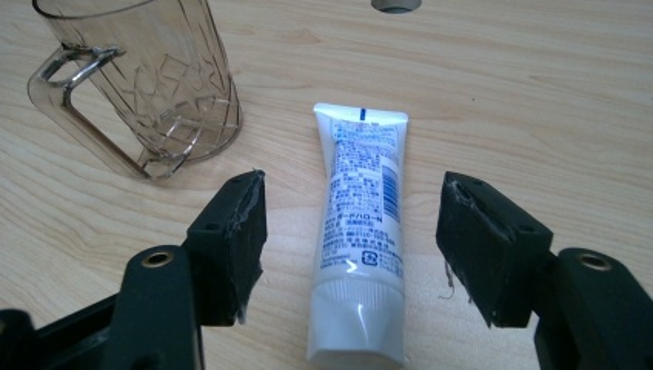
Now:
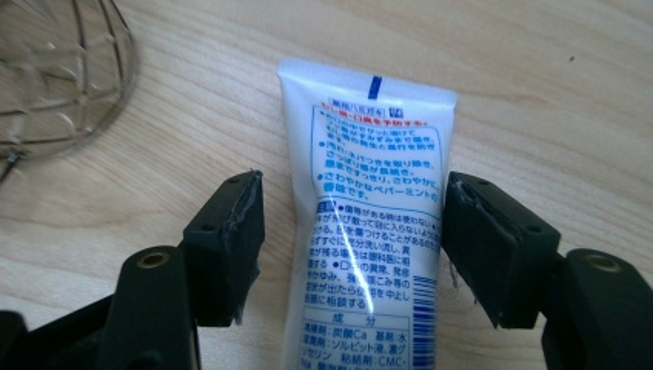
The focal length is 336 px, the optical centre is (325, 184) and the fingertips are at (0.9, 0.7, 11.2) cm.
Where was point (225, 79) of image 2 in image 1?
[287, 124]
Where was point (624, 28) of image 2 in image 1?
[500, 85]
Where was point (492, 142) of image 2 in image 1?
[432, 137]
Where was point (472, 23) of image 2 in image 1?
[415, 90]
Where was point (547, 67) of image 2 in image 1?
[459, 103]
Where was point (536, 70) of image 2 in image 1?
[453, 105]
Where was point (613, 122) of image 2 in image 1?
[503, 124]
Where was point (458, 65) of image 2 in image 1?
[409, 107]
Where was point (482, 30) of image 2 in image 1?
[421, 92]
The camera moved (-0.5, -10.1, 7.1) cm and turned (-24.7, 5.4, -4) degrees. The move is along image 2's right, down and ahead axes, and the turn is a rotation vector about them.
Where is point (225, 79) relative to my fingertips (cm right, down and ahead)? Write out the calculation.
Same point in image 1: (287, 124)
Lens distortion: small
Corrected for the turn = (287, 124) rotated by (24.7, -5.4, 4) degrees = (254, -57)
Parallax in y = -57 − 79 = -136 px
Pixels from centre = -57 − 184 = -241 px
Depth = (focal length × move down − pixels from centre × move ahead) ÷ parallax = (336 × (-10.1) − (-241) × 7.1) ÷ (-136) = (-3393.6 − (-1711.1)) ÷ (-136) = -1682.5 ÷ (-136) = 12.4 cm
Right of the camera = (x − centre x) × depth ÷ focal length = (225 − 325) × 12.4 ÷ 336 = -3.7 cm
Down from the camera = (y − centre y) × depth ÷ focal length = (79 − 184) × 12.4 ÷ 336 = -3.9 cm
Offset = (right, down, depth) − fingertips = (-3.7, -3.9, 12.4) − (0.9, 0.7, 11.2) = (-4.6, -4.6, 1.2) cm
Between the fingers? no
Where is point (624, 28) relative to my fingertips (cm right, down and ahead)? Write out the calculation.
Same point in image 1: (500, 85)
Lens distortion: small
Corrected for the turn = (500, 85) rotated by (24.7, -5.4, 4) degrees = (512, -82)
Parallax in x = 512 − 624 = -112 px
Pixels from centre = 512 − 325 = 187 px
Depth = (focal length × move right − pixels from centre × move ahead) ÷ parallax = (336 × (-0.5) − 187 × 7.1) ÷ (-112) = (-168 − 1327.7) ÷ (-112) = -1495.7 ÷ (-112) = 13.4 cm
Right of the camera = (x − centre x) × depth ÷ focal length = (624 − 325) × 13.4 ÷ 336 = 11.9 cm
Down from the camera = (y − centre y) × depth ÷ focal length = (28 − 184) × 13.4 ÷ 336 = -6.2 cm
Offset = (right, down, depth) − fingertips = (11.9, -6.2, 13.4) − (0.9, 0.7, 11.2) = (11.0, -6.9, 2.2) cm
Between the fingers? no
